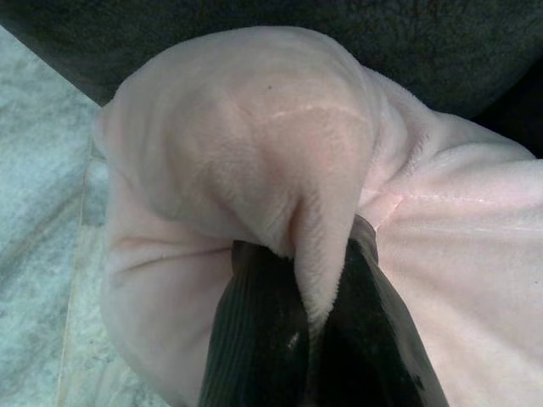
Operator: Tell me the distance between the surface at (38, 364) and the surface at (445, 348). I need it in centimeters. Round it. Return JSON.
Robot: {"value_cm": 38}
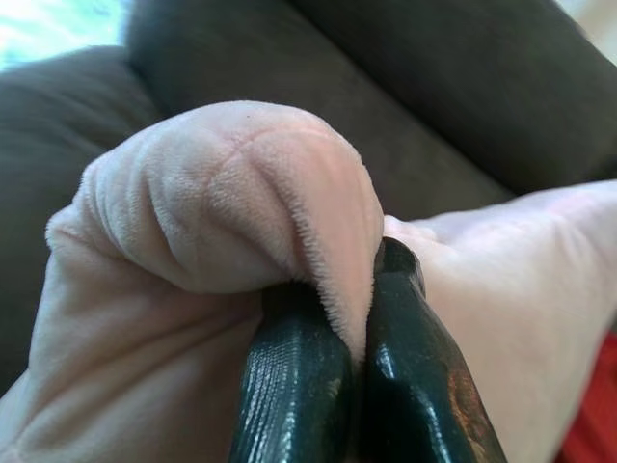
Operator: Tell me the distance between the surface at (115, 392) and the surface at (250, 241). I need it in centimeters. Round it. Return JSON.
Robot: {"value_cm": 6}
